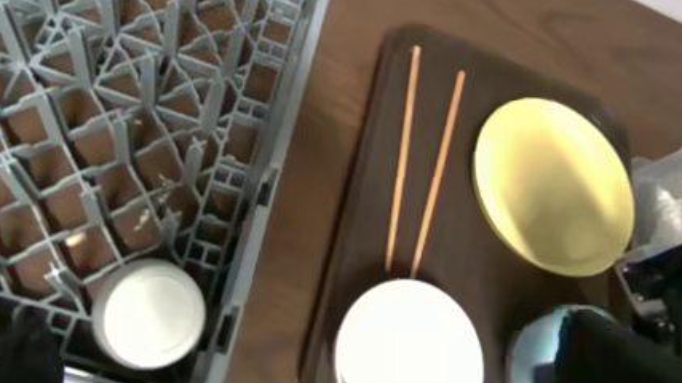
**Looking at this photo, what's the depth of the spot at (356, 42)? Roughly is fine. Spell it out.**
fifty-three centimetres

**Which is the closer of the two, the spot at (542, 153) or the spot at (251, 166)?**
the spot at (251, 166)

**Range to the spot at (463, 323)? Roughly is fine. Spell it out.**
forty-three centimetres

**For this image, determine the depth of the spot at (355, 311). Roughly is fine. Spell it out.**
forty centimetres

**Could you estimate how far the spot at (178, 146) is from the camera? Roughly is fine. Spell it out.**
forty-two centimetres

